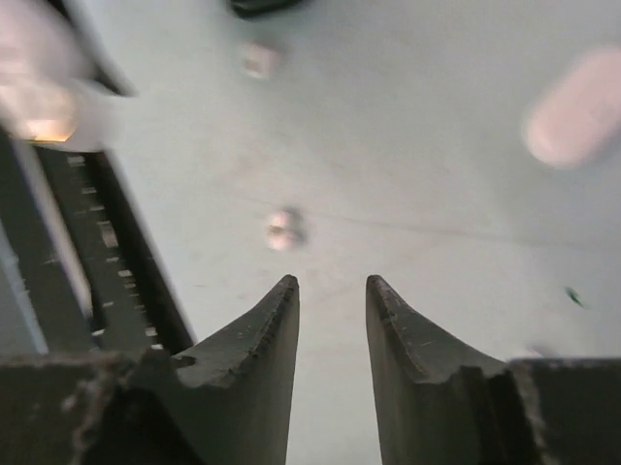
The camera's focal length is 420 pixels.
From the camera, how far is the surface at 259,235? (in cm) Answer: Approx. 31cm
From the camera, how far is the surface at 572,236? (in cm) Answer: Approx. 22cm
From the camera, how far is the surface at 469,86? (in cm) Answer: Approx. 25cm
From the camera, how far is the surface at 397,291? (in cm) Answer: Approx. 27cm
